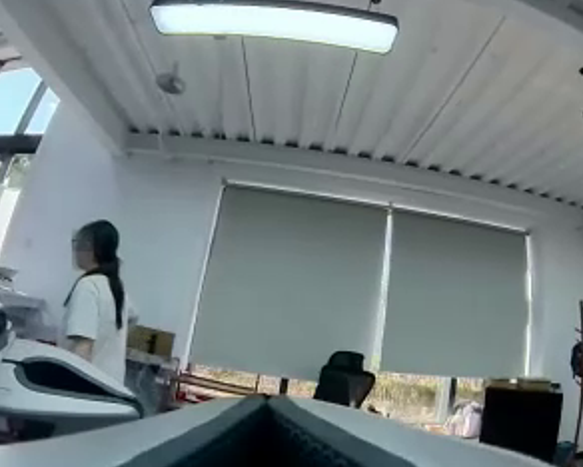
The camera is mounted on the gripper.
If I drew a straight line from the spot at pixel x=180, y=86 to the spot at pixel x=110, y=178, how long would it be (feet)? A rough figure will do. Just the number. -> 5
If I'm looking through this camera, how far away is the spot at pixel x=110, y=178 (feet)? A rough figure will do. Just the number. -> 9
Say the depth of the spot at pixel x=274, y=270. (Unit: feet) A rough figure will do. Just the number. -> 9
